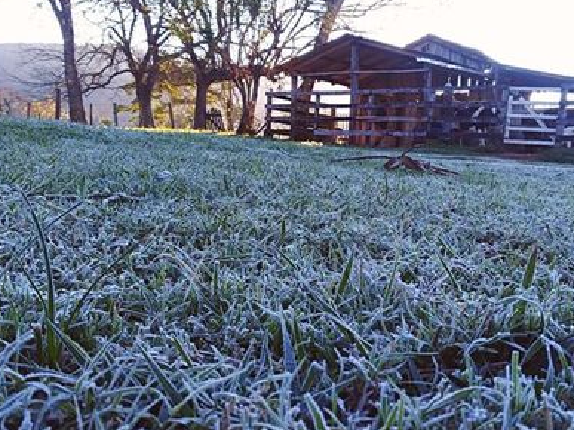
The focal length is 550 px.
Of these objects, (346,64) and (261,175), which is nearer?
(261,175)

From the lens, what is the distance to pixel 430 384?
0.62 m

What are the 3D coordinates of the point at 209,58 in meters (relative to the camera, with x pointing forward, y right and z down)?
(18.60, -2.57, -5.28)

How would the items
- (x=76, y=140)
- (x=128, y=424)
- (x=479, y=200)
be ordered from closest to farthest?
(x=128, y=424) < (x=479, y=200) < (x=76, y=140)

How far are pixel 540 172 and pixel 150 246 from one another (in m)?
4.48

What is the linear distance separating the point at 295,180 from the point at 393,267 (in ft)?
4.82

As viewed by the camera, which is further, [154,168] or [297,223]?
[154,168]

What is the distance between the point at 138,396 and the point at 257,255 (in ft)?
1.85

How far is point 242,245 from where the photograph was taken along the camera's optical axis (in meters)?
1.17

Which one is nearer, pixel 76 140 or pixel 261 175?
pixel 261 175

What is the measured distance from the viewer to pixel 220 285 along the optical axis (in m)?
0.90

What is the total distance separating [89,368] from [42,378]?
0.04m

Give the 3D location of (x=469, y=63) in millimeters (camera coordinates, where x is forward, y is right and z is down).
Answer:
(18142, 6219, -5186)

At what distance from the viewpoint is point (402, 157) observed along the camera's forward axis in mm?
3501

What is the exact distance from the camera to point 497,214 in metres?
1.77

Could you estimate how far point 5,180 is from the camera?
1.70 metres

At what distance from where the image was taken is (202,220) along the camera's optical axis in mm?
1382

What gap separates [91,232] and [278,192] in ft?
2.82

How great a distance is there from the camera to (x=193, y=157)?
10.9 ft

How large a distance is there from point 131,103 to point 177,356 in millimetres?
27817

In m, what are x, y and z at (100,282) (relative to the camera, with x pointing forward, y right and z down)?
(0.91, -0.30, 0.11)

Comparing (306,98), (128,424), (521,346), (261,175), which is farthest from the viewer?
(306,98)

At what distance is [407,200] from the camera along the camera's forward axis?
1.96 meters
